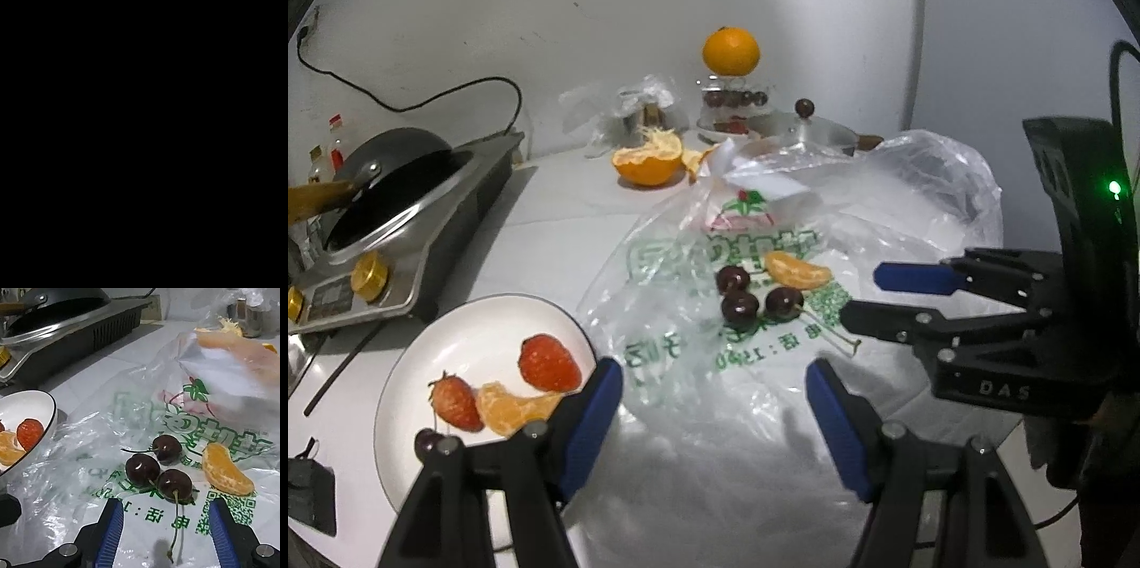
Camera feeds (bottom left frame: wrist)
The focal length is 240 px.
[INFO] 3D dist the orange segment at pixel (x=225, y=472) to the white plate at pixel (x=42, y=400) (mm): 244
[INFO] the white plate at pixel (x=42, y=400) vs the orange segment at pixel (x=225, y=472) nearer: orange segment
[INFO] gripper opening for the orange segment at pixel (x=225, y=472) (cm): 2.6
